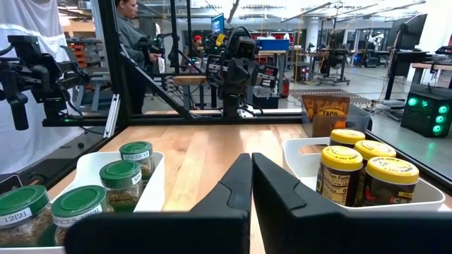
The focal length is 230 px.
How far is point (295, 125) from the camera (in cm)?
74.3
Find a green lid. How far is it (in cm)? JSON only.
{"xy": [121, 172], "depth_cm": 25.8}
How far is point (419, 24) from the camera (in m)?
3.60
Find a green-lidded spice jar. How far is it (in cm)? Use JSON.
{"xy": [82, 203], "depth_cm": 21.0}
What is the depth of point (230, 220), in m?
0.04
